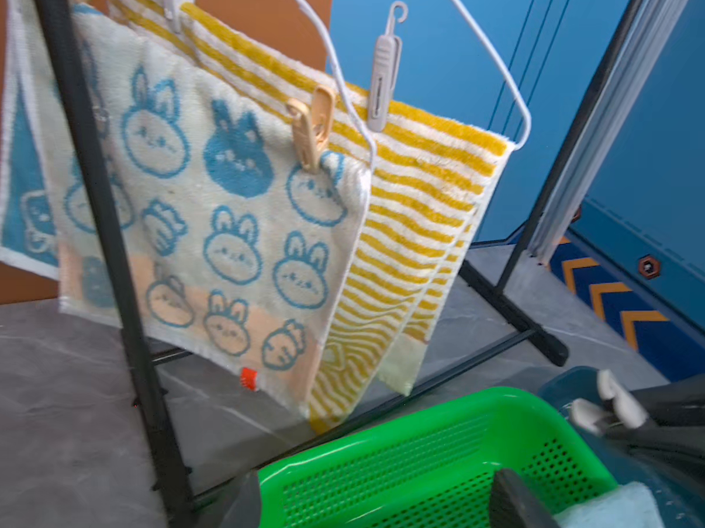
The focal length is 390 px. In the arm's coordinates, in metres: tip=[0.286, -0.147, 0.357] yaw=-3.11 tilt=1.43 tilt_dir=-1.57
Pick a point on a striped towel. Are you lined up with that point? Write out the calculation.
Striped towel: at (424, 210)
Spot straight below the gripper: below the image
Offset right in the image ≈ 0.047 m
Offset up in the image ≈ 0.232 m
Image right, in the arm's axes = (cos(yaw), sin(yaw)) = (cos(-3.11), sin(-3.11)) = (-1.000, -0.032)
Image up, in the arm's axes = (-sin(yaw), cos(yaw)) = (0.032, -1.000)
Move = offset right * image right + offset up * image up = 0.047 * (-1.000, -0.032) + 0.232 * (0.032, -1.000) = (-0.040, -0.234) m
New position = tip + move = (0.286, -0.147) + (-0.040, -0.234) = (0.246, -0.381) m
Distance to move = sqrt((-0.040)^2 + (-0.234)^2) = 0.237 m
Lined up (within 0.02 m)? 0.237 >= 0.02, so no
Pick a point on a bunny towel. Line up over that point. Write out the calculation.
Bunny towel: at (224, 216)
Spot straight below the gripper: below the image
Offset right in the image ≈ -0.105 m
Offset up in the image ≈ 0.220 m
Image right, in the arm's axes = (cos(yaw), sin(yaw)) = (cos(-3.11), sin(-3.11)) = (-1.000, -0.032)
Image up, in the arm's axes = (-sin(yaw), cos(yaw)) = (0.032, -1.000)
Move = offset right * image right + offset up * image up = -0.105 * (-1.000, -0.032) + 0.220 * (0.032, -1.000) = (0.112, -0.217) m
New position = tip + move = (0.286, -0.147) + (0.112, -0.217) = (0.398, -0.364) m
Distance to move = sqrt(0.112^2 + (-0.217)^2) = 0.244 m
Lined up to begin with (within 0.02 m)? 0.244 >= 0.02, so no
